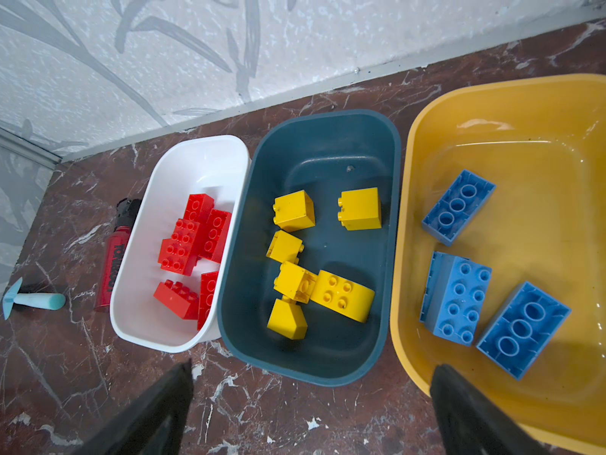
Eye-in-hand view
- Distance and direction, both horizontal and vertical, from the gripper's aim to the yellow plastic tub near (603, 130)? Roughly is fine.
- right: 24 centimeters; up: 6 centimeters
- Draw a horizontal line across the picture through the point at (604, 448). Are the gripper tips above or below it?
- above
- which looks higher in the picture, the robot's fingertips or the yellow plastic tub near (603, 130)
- the yellow plastic tub near (603, 130)
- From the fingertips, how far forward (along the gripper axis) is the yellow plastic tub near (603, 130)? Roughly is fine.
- 16 centimeters
